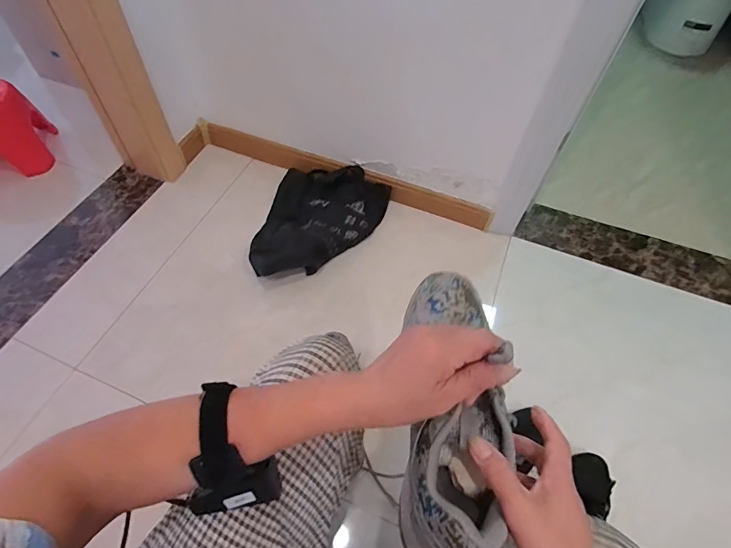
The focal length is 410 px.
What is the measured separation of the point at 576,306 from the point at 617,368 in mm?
167

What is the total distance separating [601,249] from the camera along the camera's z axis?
114.6 centimetres

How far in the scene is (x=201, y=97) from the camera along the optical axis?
47.35 inches

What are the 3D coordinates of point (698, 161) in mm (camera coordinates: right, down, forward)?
(1103, -375, 1425)

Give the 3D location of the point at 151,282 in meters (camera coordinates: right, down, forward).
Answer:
(-0.539, 0.020, 1.016)

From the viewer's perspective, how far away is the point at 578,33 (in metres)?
0.727

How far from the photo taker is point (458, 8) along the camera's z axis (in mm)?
1074

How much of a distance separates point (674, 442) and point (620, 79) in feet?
4.646

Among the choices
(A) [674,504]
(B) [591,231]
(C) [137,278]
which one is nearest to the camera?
(A) [674,504]

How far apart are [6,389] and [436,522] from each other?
1004 millimetres

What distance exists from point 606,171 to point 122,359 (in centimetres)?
151.3

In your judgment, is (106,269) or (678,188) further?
(678,188)

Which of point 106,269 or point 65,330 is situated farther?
point 106,269

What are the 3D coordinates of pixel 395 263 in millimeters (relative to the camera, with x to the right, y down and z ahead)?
(76, -29, 1094)

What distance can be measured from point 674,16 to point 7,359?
8.233 feet

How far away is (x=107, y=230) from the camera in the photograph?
113.0 cm

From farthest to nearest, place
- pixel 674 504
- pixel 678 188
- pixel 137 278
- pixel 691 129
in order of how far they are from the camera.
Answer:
1. pixel 691 129
2. pixel 678 188
3. pixel 137 278
4. pixel 674 504

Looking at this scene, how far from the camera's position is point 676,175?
138.5 cm

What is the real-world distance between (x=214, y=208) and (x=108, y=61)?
0.420 metres

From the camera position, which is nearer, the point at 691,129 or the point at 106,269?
the point at 106,269

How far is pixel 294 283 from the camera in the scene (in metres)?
1.047

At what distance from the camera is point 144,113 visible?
3.644 feet

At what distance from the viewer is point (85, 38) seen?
36.19 inches
